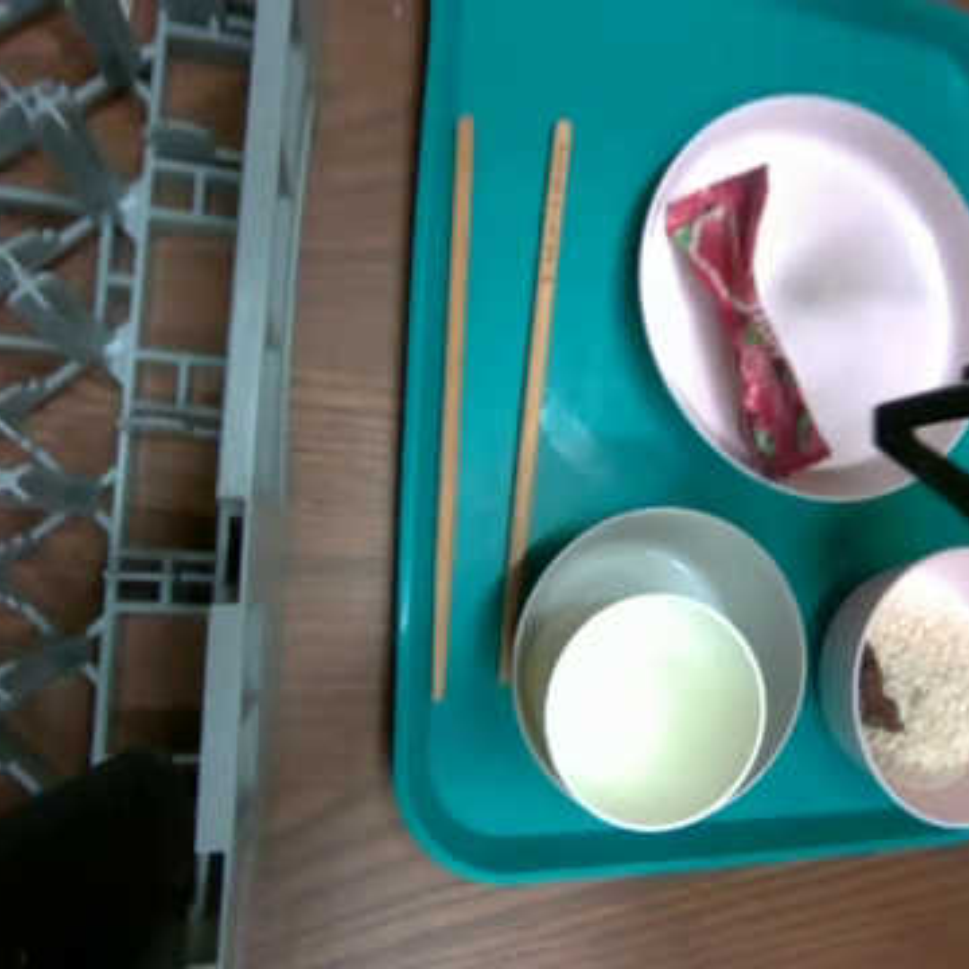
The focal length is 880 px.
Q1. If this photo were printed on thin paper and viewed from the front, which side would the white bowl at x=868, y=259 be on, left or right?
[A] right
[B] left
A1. A

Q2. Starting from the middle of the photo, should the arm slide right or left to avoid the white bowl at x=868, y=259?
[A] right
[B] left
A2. B

